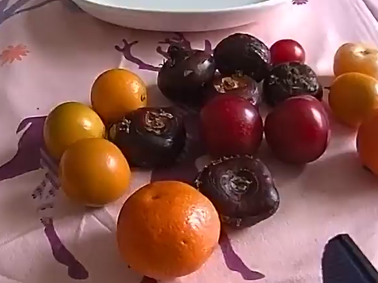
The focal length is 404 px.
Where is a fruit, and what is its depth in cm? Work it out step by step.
Position in the image: (226, 123)
Edge pixels: (201, 127), (262, 123)
Apparent size = √((262 − 201)² + (127 − 123)²) = 61 px
True size ≈ 3.5 cm
Distance = focal length × true size ÷ apparent size = 404 × 3.5 ÷ 61 = 23.2 cm
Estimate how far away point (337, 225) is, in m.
0.19
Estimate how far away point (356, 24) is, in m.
0.36
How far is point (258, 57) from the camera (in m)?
0.27
